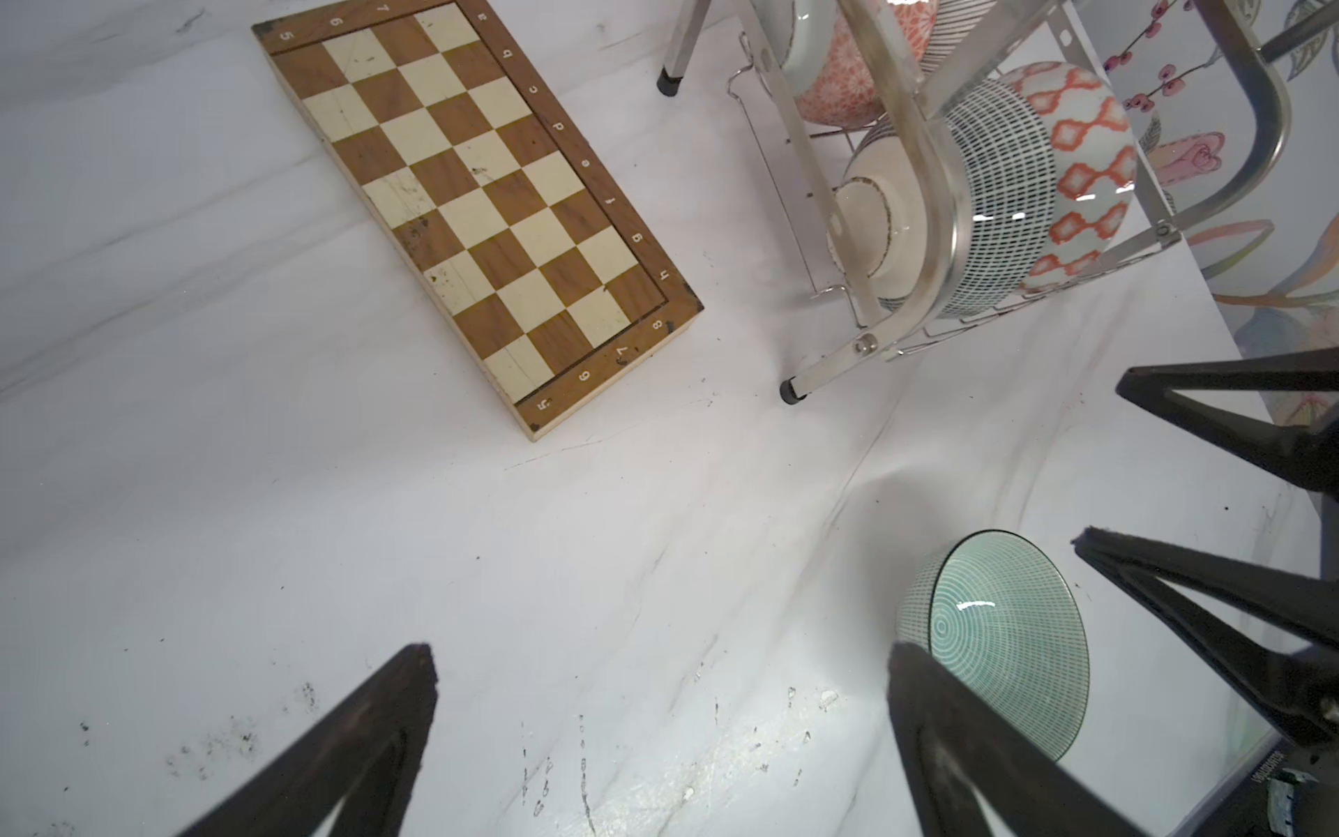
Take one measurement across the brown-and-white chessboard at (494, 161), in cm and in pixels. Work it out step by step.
Physical size: about 12.0 cm
Edge pixels: (391, 235), (564, 113)
Size in pixels = sqrt((564 - 391)^2 + (235 - 113)^2) = 212 px
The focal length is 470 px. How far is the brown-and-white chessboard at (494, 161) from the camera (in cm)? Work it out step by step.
Depth = focal length * physical size / size in pixels = 470 * 12.0 / 212 = 26.6 cm
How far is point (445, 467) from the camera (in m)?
0.245
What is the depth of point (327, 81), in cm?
24.1
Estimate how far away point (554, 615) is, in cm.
24.5
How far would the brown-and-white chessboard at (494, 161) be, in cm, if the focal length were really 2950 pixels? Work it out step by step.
Depth = focal length * physical size / size in pixels = 2950 * 12.0 / 212 = 167.0 cm
